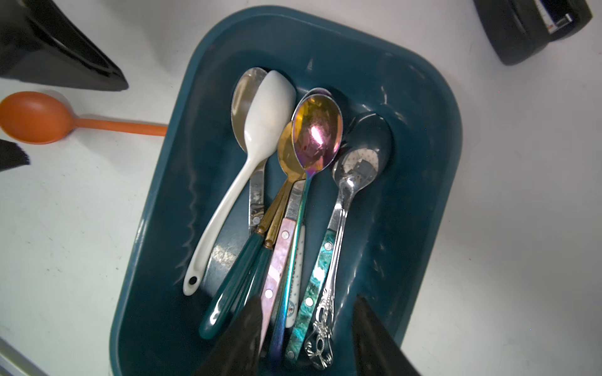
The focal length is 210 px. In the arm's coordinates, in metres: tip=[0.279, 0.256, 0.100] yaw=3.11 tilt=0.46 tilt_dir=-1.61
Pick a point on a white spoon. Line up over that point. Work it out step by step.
White spoon: pixel (270, 111)
Where the gripper would land: (301, 251)
Gap right in the picture ≈ -0.024 m
Gap up in the picture ≈ 0.103 m
Picture right, in the arm's axes = (cos(yaw), sin(yaw)) = (cos(3.11), sin(3.11)) = (-1.000, 0.032)
Picture up, in the arm's axes = (-sin(yaw), cos(yaw)) = (-0.032, -1.000)
Move = gap right × picture right + gap up × picture up = -0.024 × (-1.000, 0.032) + 0.103 × (-0.032, -1.000) = (0.021, -0.104) m
New position = tip + move = (0.279, 0.256) + (0.021, -0.104) = (0.300, 0.152) m
Distance to move = √(0.021² + (-0.104)²) = 0.106 m
Lined up before the move (within 0.02 m)? 0.106 ≥ 0.02, so no
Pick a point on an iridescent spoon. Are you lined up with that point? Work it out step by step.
Iridescent spoon: pixel (318, 118)
Where the gripper would land: (301, 251)
Gap right in the picture ≈ 0.012 m
Gap up in the picture ≈ 0.099 m
Picture right, in the arm's axes = (cos(yaw), sin(yaw)) = (cos(3.11), sin(3.11)) = (-1.000, 0.032)
Picture up, in the arm's axes = (-sin(yaw), cos(yaw)) = (-0.032, -1.000)
Move = gap right × picture right + gap up × picture up = 0.012 × (-1.000, 0.032) + 0.099 × (-0.032, -1.000) = (-0.015, -0.099) m
New position = tip + move = (0.279, 0.256) + (-0.015, -0.099) = (0.264, 0.157) m
Distance to move = √((-0.015)² + (-0.099)²) = 0.100 m
Lined up (within 0.02 m)? 0.100 ≥ 0.02, so no
